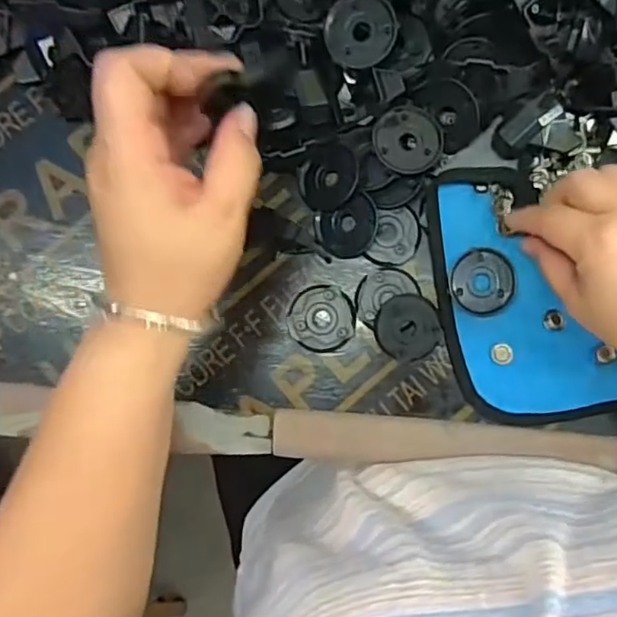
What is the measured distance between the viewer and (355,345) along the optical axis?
1.281 ft

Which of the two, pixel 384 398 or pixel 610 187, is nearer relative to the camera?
pixel 610 187

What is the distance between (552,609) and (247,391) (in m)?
0.230

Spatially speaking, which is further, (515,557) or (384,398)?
(384,398)

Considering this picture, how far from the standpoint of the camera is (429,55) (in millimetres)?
363

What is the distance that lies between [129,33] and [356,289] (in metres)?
0.201

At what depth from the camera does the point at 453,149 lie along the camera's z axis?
370 mm

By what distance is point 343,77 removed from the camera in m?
0.383

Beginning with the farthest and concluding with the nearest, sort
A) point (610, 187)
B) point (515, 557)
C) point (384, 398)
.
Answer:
point (384, 398), point (610, 187), point (515, 557)

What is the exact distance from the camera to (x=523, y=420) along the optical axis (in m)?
0.371

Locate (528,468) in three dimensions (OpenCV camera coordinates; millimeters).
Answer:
(134, 96, 343)

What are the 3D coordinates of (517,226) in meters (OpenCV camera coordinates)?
(0.125, -0.048, 0.341)

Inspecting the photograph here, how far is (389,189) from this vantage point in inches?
14.97

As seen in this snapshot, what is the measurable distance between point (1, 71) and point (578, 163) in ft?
1.193

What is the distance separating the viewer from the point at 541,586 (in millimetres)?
238

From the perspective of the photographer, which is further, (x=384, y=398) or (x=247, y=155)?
(x=384, y=398)

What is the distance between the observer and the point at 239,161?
0.940ft

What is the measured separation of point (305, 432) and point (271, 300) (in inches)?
3.44

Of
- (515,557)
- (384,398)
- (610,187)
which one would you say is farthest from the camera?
(384,398)

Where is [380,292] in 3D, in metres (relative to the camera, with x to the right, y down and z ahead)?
(0.050, -0.010, 0.388)

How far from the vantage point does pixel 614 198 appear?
0.977 ft

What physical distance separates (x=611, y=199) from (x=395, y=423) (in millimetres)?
187

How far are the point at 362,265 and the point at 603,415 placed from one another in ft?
0.609
